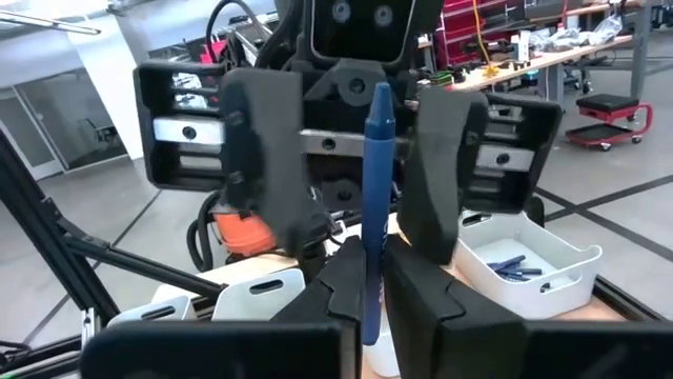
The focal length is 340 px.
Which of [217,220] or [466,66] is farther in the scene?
[466,66]

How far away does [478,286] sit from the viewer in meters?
0.502

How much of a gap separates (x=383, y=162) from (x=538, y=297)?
0.439 metres

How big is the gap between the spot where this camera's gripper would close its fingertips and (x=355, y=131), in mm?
66

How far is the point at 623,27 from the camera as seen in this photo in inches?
96.45

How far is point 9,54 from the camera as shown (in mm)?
4547

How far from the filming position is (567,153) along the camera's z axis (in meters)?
2.643

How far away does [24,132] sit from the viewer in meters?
4.879

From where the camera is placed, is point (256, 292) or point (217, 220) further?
point (217, 220)

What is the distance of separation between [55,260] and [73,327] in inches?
87.90

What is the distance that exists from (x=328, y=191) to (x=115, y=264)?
509 mm

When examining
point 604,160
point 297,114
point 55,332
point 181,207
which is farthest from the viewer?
point 181,207

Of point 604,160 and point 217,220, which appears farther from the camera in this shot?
point 604,160

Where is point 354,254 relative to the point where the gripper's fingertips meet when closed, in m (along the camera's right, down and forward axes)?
(-0.006, -0.002, -0.020)

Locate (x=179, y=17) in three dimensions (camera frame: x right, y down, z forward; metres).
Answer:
(-2.228, -2.445, 4.735)

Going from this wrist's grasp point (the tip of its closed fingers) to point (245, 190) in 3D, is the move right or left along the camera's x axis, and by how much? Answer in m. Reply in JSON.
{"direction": "left", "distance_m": 0.048}

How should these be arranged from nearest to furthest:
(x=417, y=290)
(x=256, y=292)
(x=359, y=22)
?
(x=417, y=290)
(x=359, y=22)
(x=256, y=292)

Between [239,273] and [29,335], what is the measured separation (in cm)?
243.8

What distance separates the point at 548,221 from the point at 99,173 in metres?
6.008

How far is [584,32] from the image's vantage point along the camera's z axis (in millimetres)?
2536

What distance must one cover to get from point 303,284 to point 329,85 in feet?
1.483

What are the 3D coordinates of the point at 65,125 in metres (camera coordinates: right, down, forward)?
(-4.122, -0.996, 5.094)

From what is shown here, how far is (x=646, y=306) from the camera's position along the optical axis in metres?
0.407

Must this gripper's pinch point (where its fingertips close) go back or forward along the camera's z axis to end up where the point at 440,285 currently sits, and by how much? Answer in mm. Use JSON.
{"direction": "back", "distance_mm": 38}

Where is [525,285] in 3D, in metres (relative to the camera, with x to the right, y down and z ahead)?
(0.229, 0.115, 0.412)

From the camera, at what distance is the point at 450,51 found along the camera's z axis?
374.4cm

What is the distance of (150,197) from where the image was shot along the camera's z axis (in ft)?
13.852
